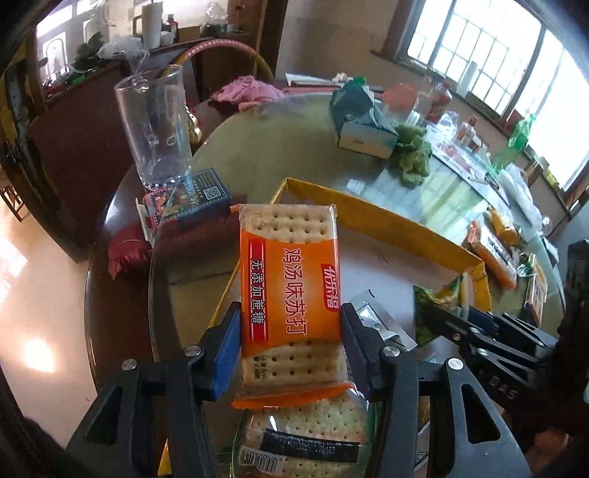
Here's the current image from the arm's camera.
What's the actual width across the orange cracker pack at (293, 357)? Roughly 5.0 centimetres.
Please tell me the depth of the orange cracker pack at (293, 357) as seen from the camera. It's 10.2 centimetres away.
